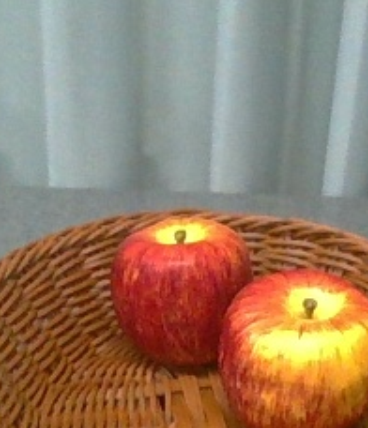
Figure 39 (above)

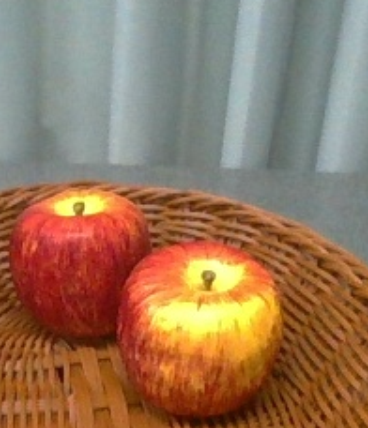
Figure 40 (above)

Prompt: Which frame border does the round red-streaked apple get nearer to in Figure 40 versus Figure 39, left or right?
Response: left

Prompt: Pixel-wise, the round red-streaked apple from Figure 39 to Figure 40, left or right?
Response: left

